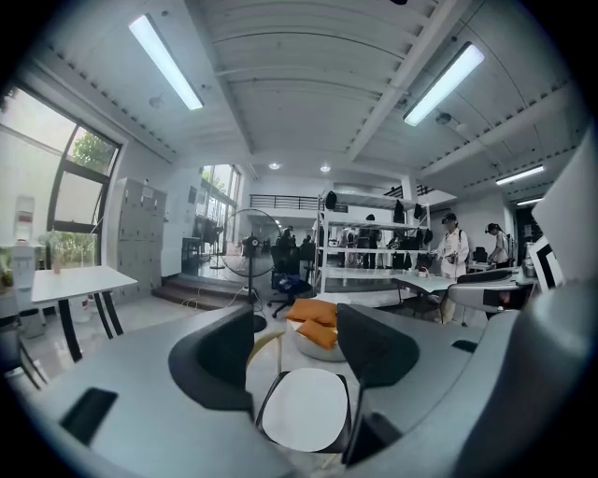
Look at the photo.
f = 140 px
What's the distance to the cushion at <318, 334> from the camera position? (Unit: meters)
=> 1.129 m.
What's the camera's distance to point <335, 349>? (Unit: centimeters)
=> 105.4 cm.
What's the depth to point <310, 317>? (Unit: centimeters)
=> Approximately 140.0 cm.
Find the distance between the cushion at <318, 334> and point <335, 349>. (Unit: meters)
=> ~0.221 m
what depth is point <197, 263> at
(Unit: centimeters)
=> Depth: 333.5 cm.
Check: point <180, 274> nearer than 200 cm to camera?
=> no
